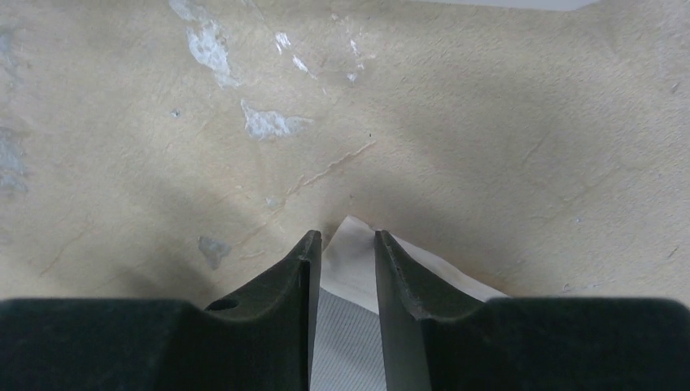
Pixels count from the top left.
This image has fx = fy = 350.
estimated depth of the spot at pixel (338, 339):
0.177m
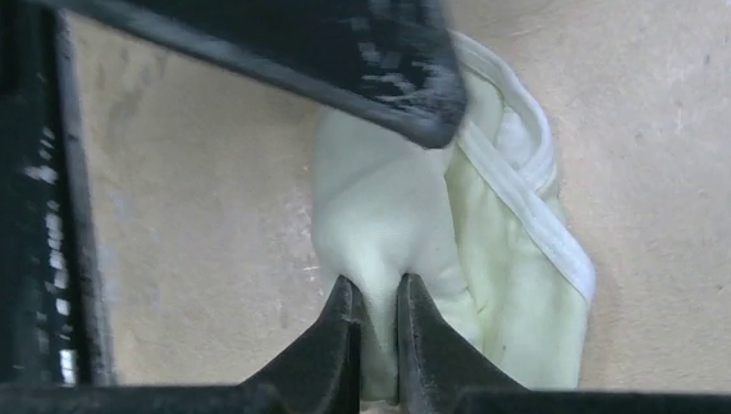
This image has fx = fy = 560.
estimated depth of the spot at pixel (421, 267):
0.141m
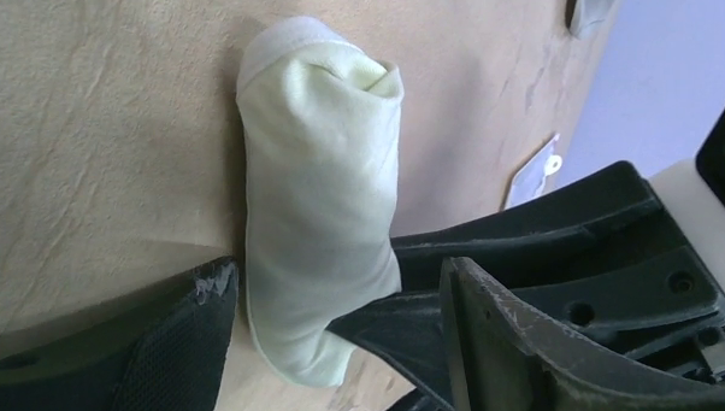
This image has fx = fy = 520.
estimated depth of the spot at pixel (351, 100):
0.124m
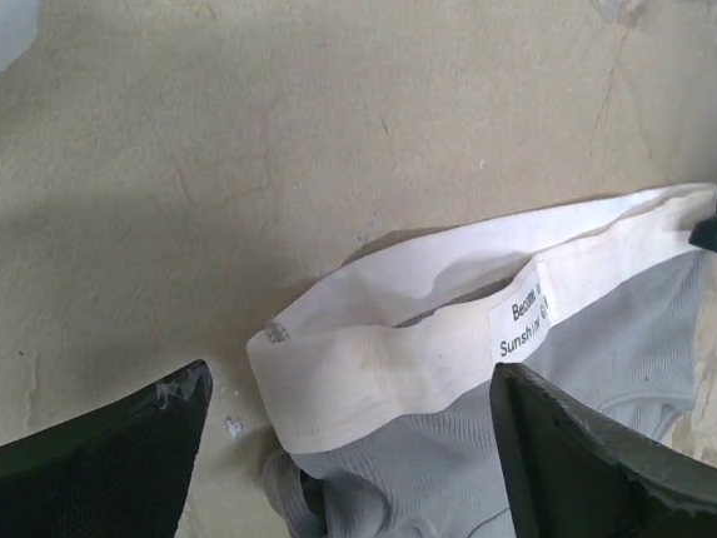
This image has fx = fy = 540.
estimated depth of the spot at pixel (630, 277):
0.280m
